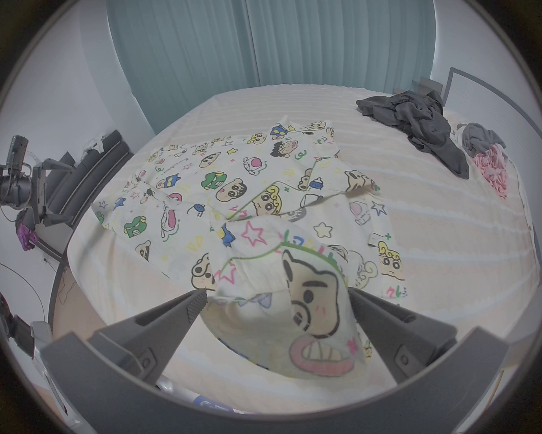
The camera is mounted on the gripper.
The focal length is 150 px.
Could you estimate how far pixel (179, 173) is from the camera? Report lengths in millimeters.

It's 283mm away.

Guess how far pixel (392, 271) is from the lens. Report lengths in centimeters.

12cm, roughly.

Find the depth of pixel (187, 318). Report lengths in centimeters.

6cm or so.

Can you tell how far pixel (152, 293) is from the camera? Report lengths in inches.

I'd say 6in.

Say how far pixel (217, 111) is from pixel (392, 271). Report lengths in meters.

Somewhere around 0.82m.

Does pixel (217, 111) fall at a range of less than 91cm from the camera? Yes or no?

Yes.

